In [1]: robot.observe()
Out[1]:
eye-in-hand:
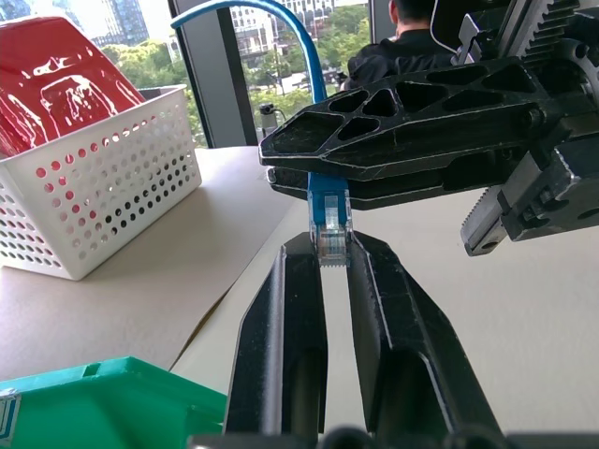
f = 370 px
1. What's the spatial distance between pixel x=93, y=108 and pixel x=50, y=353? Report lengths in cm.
25.0 centimeters.
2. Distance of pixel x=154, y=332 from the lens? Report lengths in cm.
27.2 centimeters.
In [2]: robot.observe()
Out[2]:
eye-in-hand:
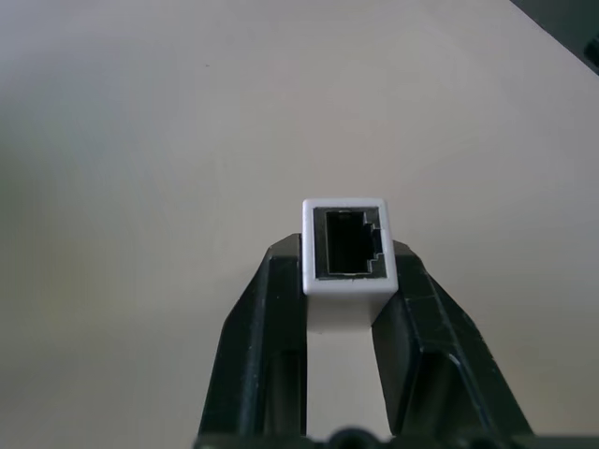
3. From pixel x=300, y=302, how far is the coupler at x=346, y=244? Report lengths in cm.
1.9 centimeters.
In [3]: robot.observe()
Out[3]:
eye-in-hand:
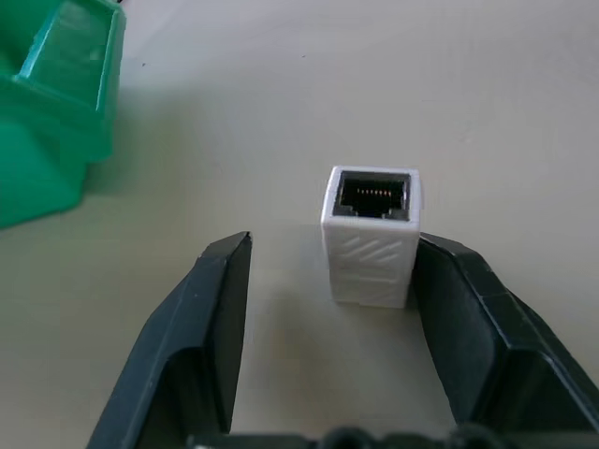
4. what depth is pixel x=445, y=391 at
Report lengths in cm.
7.8 centimeters.
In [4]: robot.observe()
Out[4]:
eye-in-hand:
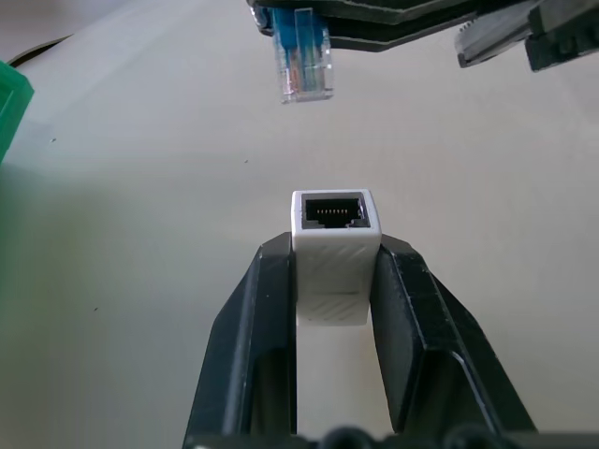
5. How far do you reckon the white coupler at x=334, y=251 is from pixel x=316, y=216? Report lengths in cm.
1.0 centimeters.
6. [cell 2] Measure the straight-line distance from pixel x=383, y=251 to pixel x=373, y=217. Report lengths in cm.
0.8 centimeters.
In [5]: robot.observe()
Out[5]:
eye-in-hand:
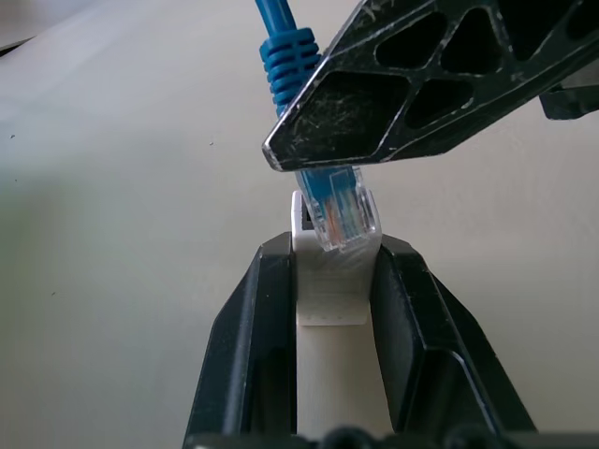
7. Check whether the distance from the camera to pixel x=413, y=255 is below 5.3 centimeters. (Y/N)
N.
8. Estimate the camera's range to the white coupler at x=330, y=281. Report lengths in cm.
8.7 centimeters.
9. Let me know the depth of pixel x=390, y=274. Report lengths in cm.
7.4 centimeters.
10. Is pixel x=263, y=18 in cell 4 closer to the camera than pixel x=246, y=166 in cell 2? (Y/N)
Y.
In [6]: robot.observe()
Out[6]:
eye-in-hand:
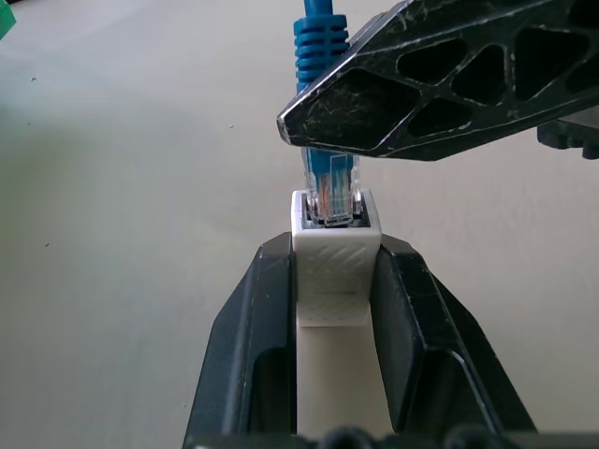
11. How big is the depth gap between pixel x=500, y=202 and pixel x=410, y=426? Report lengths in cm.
7.6 centimeters.
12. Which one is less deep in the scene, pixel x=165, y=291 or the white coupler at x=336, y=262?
The white coupler at x=336, y=262.
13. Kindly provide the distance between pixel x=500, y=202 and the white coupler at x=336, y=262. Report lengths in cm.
9.1 centimeters.
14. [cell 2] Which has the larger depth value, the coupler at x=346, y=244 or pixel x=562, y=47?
Pixel x=562, y=47.
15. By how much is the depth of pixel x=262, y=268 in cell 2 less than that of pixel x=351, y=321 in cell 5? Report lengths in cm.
2.2 centimeters.
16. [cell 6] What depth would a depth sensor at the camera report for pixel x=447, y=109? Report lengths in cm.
6.4 centimeters.
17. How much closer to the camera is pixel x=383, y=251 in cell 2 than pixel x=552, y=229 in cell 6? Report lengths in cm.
6.1 centimeters.
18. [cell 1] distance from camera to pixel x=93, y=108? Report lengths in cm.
38.5 centimeters.
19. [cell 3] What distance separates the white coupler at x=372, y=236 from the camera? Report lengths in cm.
8.0 centimeters.
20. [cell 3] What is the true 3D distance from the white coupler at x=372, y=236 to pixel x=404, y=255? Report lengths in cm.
0.9 centimeters.
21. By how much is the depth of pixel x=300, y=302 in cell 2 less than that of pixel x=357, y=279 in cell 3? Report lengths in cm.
2.3 centimeters.
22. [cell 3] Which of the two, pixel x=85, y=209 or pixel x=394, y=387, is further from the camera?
Pixel x=85, y=209.
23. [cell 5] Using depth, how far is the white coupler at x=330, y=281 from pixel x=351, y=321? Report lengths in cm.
1.8 centimeters.
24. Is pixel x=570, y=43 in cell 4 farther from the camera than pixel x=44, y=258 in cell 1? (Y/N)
N.
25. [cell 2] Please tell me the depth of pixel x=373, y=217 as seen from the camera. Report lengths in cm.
7.7 centimeters.
